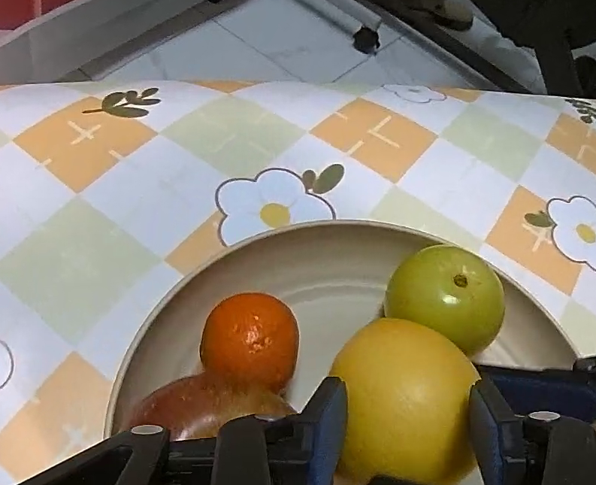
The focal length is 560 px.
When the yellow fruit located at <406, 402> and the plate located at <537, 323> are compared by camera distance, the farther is the plate.
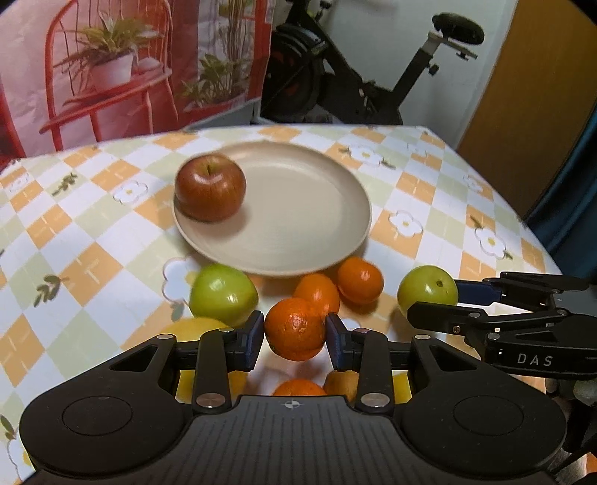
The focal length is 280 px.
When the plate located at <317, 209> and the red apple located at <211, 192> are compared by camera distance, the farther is the plate.
